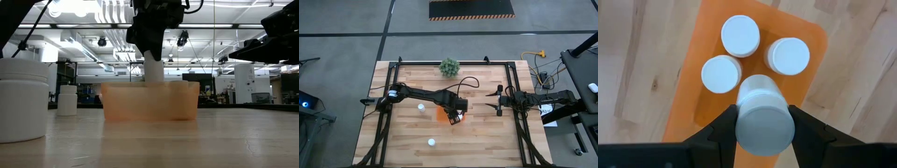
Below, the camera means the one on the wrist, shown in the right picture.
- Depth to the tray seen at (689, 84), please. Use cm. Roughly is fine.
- Around 23cm
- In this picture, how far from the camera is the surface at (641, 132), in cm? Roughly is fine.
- Around 24cm
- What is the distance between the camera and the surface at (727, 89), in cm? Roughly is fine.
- Around 16cm
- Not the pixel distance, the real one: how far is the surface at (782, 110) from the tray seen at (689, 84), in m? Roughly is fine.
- Around 0.18m
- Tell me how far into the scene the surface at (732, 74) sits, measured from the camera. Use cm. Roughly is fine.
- Around 16cm
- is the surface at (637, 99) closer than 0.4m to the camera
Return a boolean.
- True
